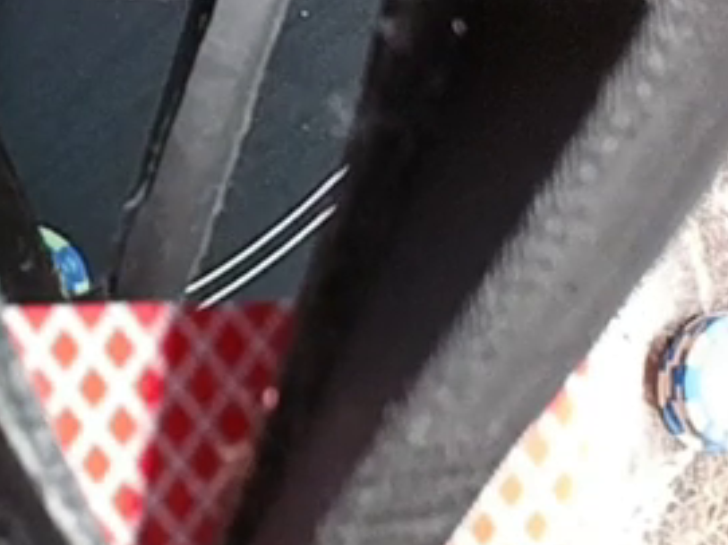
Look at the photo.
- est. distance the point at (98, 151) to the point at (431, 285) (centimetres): 22
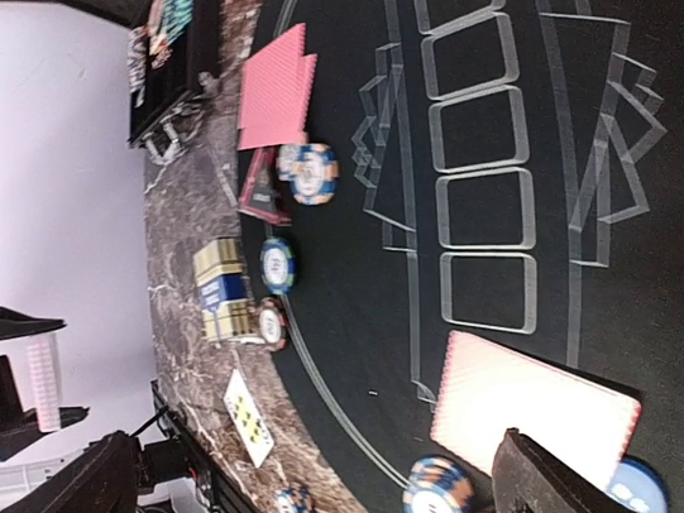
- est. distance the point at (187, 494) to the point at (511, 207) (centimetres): 71
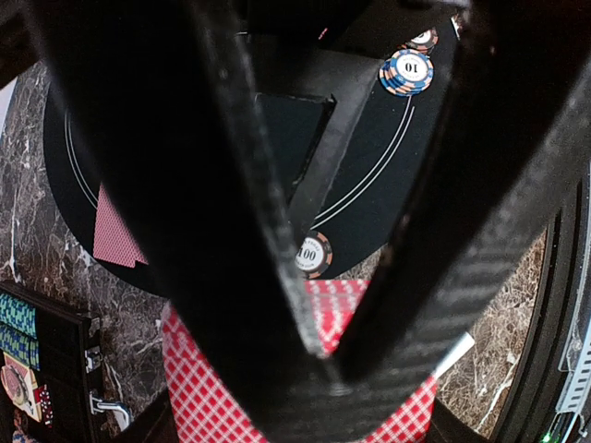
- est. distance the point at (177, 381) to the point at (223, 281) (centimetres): 5
